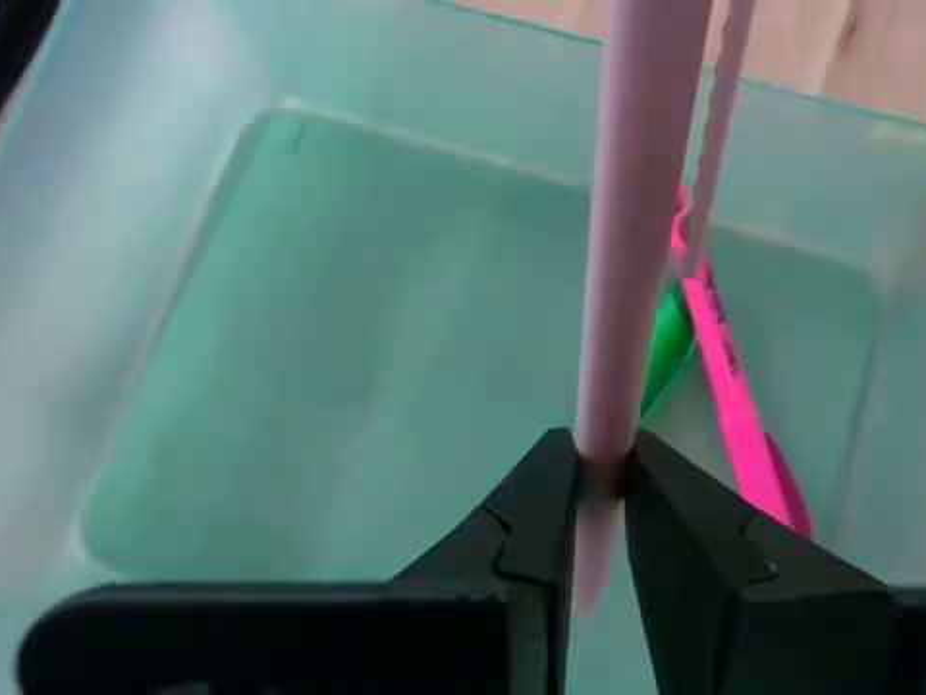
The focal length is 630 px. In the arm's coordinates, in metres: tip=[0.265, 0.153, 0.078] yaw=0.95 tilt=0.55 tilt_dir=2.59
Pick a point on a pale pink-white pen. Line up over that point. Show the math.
Pale pink-white pen: pixel (629, 213)
Spot straight below the gripper: (609, 462)
Offset right in the picture ≈ 0.001 m
Offset up in the picture ≈ 0.028 m
Picture right, in the arm's axes = (cos(yaw), sin(yaw)) = (cos(0.95), sin(0.95)) = (0.582, 0.813)
Picture up, in the arm's axes = (-sin(yaw), cos(yaw)) = (-0.813, 0.582)
Move = offset right × picture right + offset up × picture up = 0.001 × (0.582, 0.813) + 0.028 × (-0.813, 0.582) = (-0.022, 0.017) m
Goal = tip + move = (0.265, 0.153) + (-0.022, 0.017) = (0.243, 0.170) m
Length of the move = √((-0.022)² + 0.017²) = 0.028 m
Already lined up (within 0.02 m)? 0.028 ≥ 0.02, so no
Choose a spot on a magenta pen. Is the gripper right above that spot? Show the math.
Magenta pen: pixel (741, 414)
Spot straight below the gripper: (609, 462)
Offset right in the picture ≈ 0.045 m
Offset up in the picture ≈ 0.018 m
Picture right, in the arm's axes = (cos(yaw), sin(yaw)) = (cos(0.95), sin(0.95)) = (0.582, 0.813)
Picture up, in the arm's axes = (-sin(yaw), cos(yaw)) = (-0.813, 0.582)
Move = offset right × picture right + offset up × picture up = 0.045 × (0.582, 0.813) + 0.018 × (-0.813, 0.582) = (0.012, 0.047) m
Goal = tip + move = (0.265, 0.153) + (0.012, 0.047) = (0.277, 0.200) m
Length of the move = √(0.012² + 0.047²) = 0.049 m
Lined up (within 0.02 m)? 0.049 ≥ 0.02, so no
